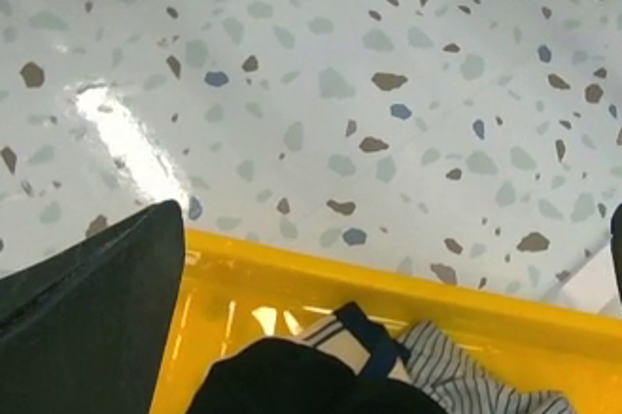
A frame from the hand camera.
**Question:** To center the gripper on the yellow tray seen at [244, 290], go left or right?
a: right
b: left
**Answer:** b

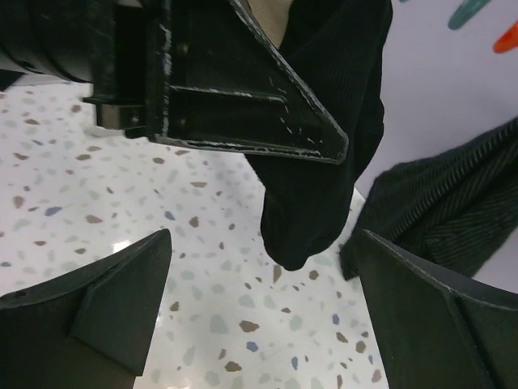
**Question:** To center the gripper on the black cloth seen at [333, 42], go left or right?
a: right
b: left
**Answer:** a

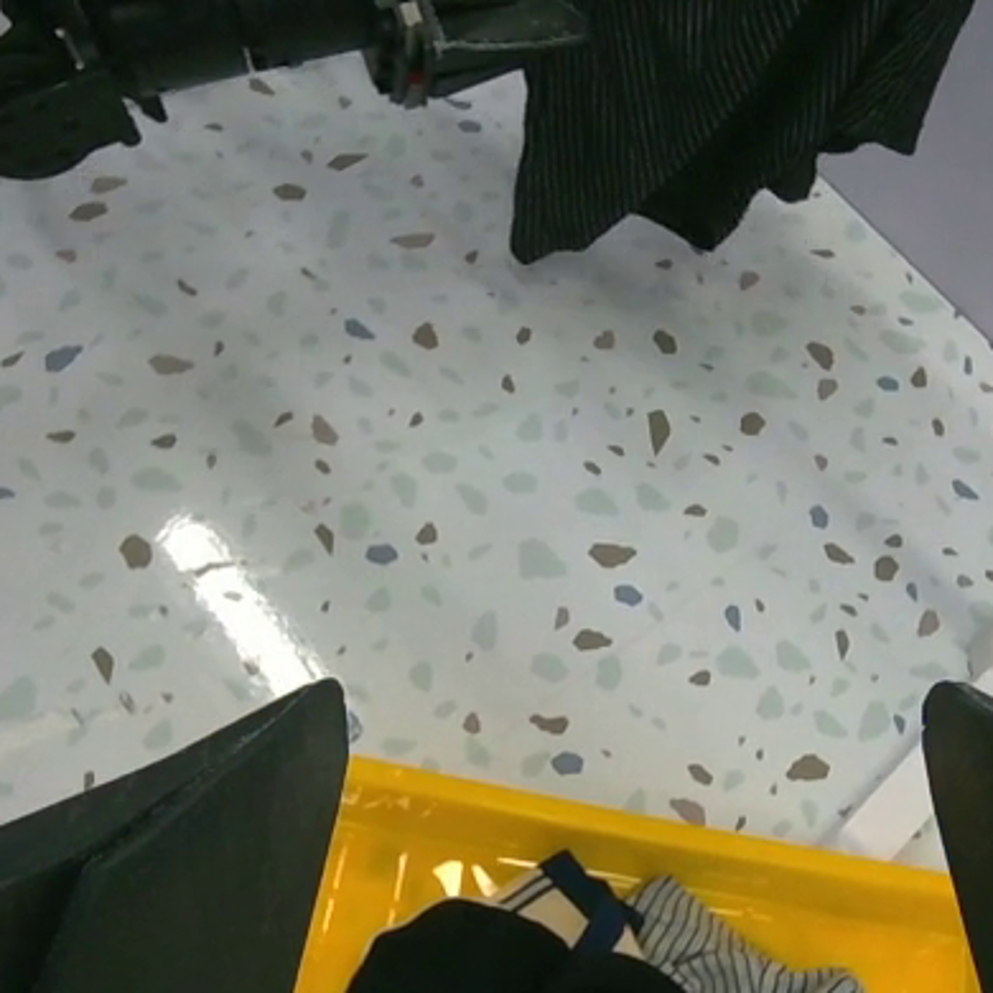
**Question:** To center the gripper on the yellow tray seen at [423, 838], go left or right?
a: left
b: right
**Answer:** a

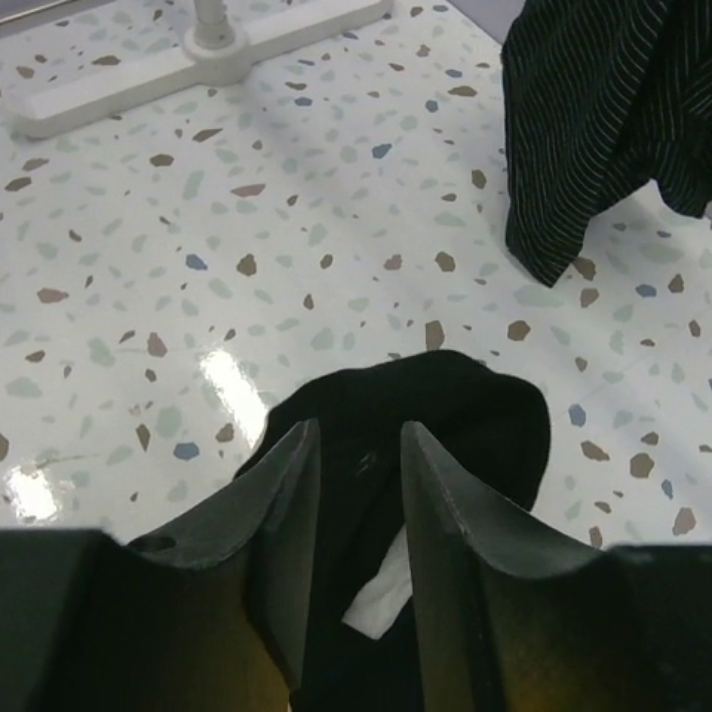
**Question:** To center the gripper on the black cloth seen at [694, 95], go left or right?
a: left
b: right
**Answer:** b

